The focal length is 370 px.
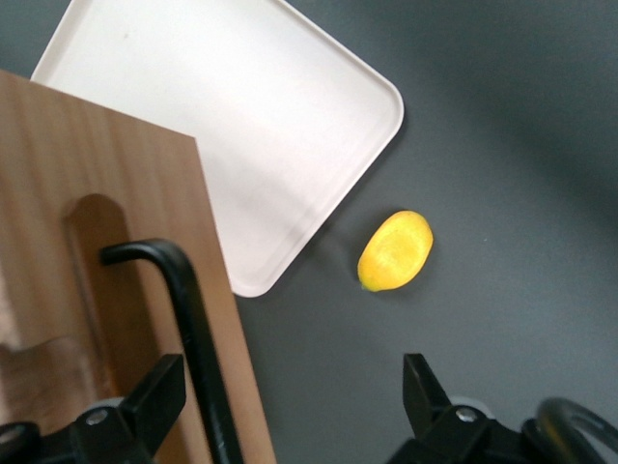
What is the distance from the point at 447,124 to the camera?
1.162ft

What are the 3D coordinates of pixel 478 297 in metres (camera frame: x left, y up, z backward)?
(-0.163, -0.064, -0.366)

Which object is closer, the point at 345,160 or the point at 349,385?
the point at 345,160

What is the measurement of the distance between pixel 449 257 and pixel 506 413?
0.554ft

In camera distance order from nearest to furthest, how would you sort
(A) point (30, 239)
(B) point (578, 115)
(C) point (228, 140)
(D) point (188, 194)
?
(A) point (30, 239)
(D) point (188, 194)
(B) point (578, 115)
(C) point (228, 140)

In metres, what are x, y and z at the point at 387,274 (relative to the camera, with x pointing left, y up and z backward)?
(-0.068, -0.038, -0.341)

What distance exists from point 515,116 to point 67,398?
382mm

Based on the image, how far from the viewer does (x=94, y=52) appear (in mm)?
422

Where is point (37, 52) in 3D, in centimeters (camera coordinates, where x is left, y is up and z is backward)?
(32.9, 21.4, -44.0)

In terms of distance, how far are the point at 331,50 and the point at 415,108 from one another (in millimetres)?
101

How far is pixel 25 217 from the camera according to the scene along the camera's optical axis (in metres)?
0.124

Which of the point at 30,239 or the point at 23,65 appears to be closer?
the point at 30,239

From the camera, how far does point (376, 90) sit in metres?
0.362

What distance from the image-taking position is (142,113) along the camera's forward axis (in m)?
0.418

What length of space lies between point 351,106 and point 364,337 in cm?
23.9

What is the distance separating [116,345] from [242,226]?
26.8cm

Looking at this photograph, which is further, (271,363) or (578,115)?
(271,363)

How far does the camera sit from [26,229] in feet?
0.405

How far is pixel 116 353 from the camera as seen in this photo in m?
0.144

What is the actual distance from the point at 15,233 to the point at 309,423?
38.2 cm

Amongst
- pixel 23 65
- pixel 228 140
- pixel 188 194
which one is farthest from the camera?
pixel 23 65

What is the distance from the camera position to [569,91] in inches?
12.98

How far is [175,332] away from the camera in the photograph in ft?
0.593
